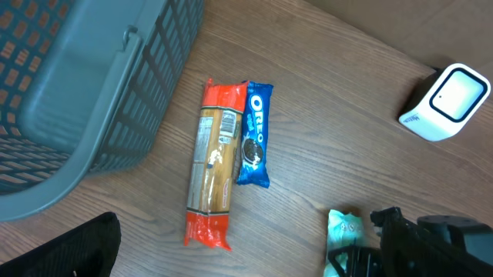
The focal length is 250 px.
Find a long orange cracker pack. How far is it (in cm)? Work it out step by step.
Pixel: (225, 96)
Opposite edges: (207, 245), (223, 85)
Size in pixels = sqrt((223 - 207)^2 + (245 - 85)^2) = 161 px
Actual size ≈ 27.2 cm
Distance from the camera = focal length * actual size / size in pixels = 250 * 27.2 / 161 = 42.2 cm
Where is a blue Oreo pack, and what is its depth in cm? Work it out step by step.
Pixel: (254, 175)
Opposite edges: (253, 183), (261, 84)
Size in pixels = sqrt((261 - 253)^2 + (183 - 84)^2) = 99 px
Actual size ≈ 18.3 cm
Distance from the camera = focal length * actual size / size in pixels = 250 * 18.3 / 99 = 46.2 cm
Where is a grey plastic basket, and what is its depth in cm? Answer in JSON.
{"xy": [95, 52], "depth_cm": 47.2}
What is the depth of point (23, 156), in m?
0.32
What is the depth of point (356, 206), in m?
0.48
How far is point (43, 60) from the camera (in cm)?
44.6
